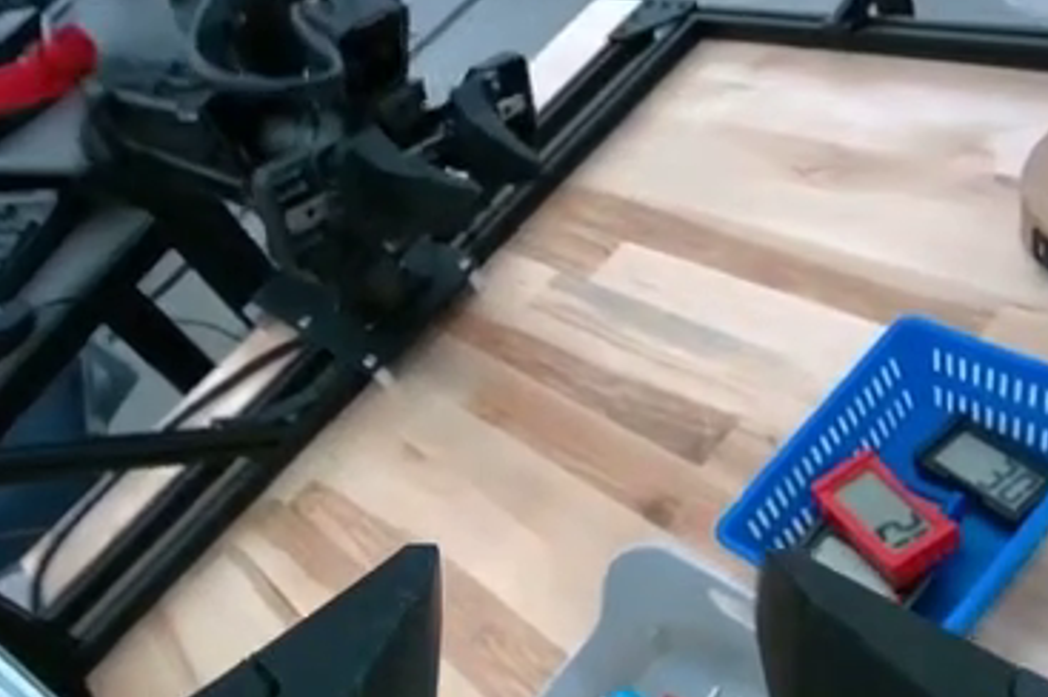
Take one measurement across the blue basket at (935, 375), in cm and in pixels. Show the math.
True size ~ 12.1 cm
Opposite edges: (831, 392), (1030, 556)
Apparent size = sqrt((1030 - 831)**2 + (556 - 392)**2) = 258 px
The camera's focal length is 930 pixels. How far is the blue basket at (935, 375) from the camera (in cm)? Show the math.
Depth = focal length * true size / apparent size = 930 * 12.1 / 258 = 43.6 cm
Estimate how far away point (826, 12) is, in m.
0.715
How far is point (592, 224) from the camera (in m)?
0.727
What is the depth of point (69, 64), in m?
1.094
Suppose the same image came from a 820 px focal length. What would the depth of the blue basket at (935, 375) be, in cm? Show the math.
Depth = focal length * true size / apparent size = 820 * 12.1 / 258 = 38.5 cm
